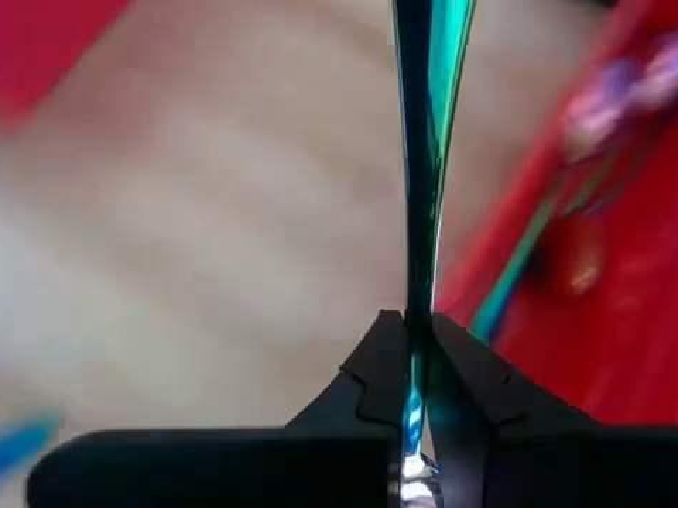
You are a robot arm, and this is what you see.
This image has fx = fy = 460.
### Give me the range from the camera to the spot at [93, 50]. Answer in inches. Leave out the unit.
11.1

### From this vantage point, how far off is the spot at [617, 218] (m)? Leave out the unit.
0.253

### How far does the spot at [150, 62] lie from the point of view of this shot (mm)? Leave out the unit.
282

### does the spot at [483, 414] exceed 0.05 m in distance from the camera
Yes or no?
Yes

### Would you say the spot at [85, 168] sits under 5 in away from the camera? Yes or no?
No

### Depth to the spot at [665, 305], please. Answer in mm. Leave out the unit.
200

